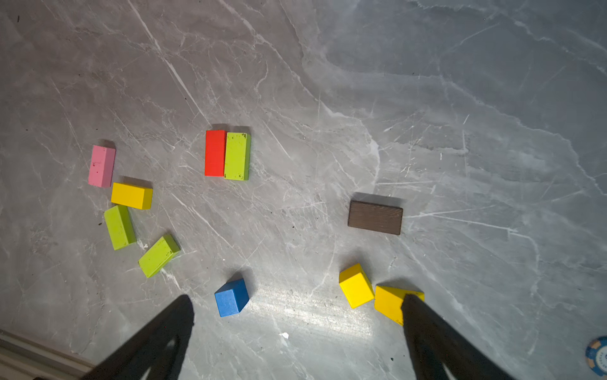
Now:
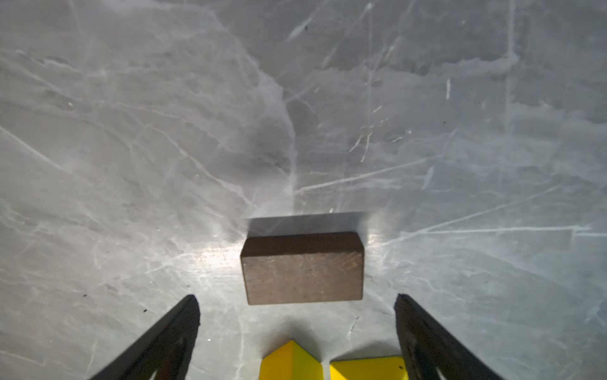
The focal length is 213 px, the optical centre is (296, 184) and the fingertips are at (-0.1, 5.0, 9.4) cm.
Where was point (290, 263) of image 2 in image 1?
[370, 208]
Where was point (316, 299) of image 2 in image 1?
[378, 230]
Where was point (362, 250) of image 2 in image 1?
[402, 214]
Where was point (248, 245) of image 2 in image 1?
[351, 202]
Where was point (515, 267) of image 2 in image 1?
[480, 245]
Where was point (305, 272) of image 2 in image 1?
[375, 214]
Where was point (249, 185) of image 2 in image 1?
[357, 177]
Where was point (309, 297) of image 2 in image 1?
[375, 227]
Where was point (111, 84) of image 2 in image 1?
[320, 134]
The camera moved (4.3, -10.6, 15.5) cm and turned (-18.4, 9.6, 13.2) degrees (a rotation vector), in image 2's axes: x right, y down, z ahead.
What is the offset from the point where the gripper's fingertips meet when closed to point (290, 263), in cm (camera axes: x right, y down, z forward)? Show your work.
In image 1: (370, 208)
Lens distortion: small
Without the rotation = (370, 208) rotated by (18.4, -9.6, -13.2) degrees = (329, 126)
Shift in y = 126 - 263 = -137 px
Pixels from centre = 126 - 184 = -58 px
Depth = (focal length * move down - pixels from centre * move ahead) / shift = (213 * (-10.6) - (-58) * 15.5) / (-137) = (-2257.8 - (-899)) / (-137) = -1358.8 / (-137) = 9.9 cm
Right of the camera ≈ -0.3 cm
Down from the camera ≈ 3.5 cm
From the fingertips = (right, down, depth) - fingertips = (-0.3, 3.5, 9.9) - (-0.1, 5.0, 9.4) = (-0.2, -1.5, 0.5) cm
Between the fingers? maybe
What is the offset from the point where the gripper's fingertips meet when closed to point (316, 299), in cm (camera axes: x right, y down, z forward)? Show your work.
In image 1: (378, 230)
Lens distortion: small
Without the rotation = (378, 230) rotated by (18.4, -9.6, -13.2) degrees = (339, 146)
Shift in y = 146 - 299 = -153 px
Pixels from centre = 146 - 184 = -38 px
Depth = (focal length * move down - pixels from centre * move ahead) / shift = (213 * (-10.6) - (-38) * 15.5) / (-153) = (-2257.8 - (-589)) / (-153) = -1668.8 / (-153) = 10.9 cm
Right of the camera ≈ 1.0 cm
Down from the camera ≈ 5.5 cm
From the fingertips = (right, down, depth) - fingertips = (1.0, 5.5, 10.9) - (-0.1, 5.0, 9.4) = (1.1, 0.5, 1.5) cm
Between the fingers? maybe
